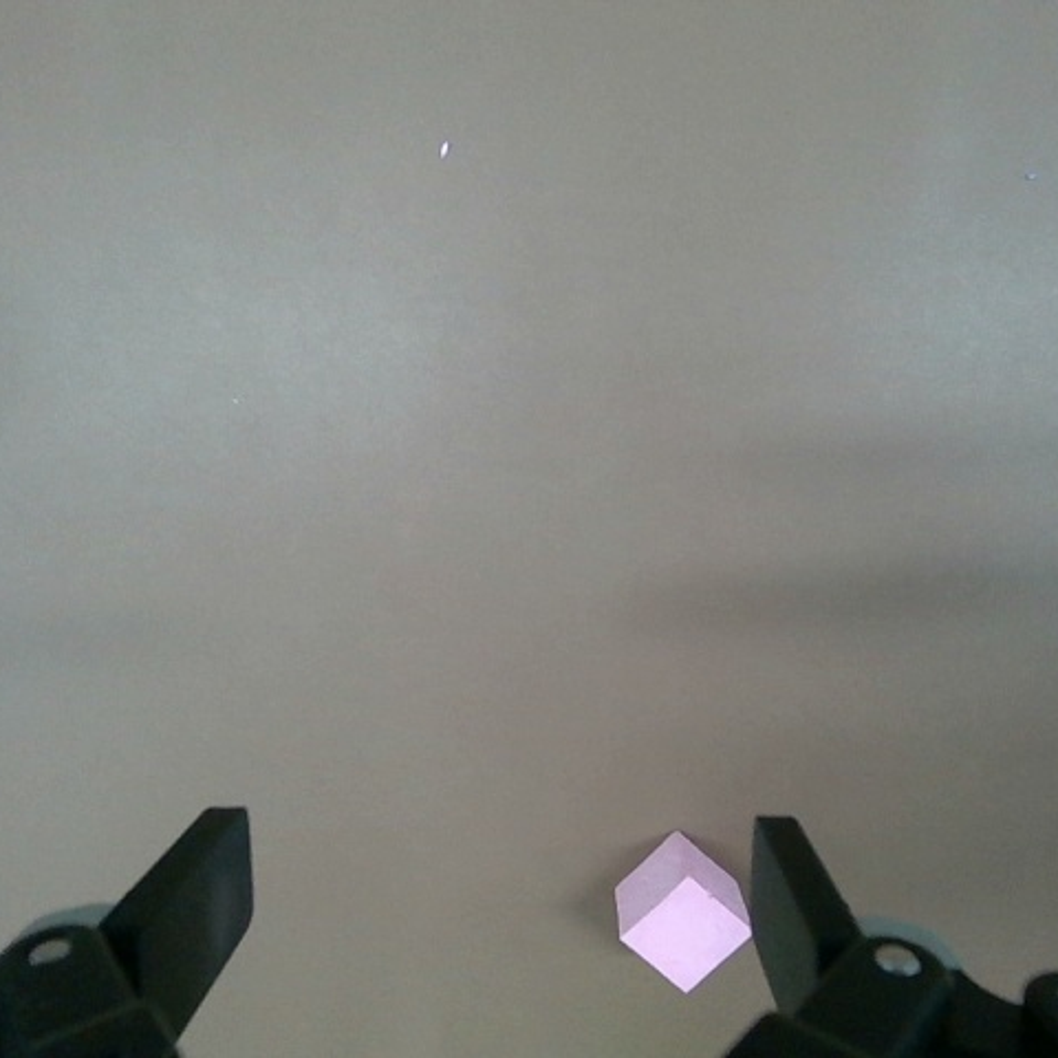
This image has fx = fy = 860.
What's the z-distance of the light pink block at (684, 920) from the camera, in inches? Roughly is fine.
21 inches, roughly.
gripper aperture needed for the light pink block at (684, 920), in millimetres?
The light pink block at (684, 920): about 79 millimetres.
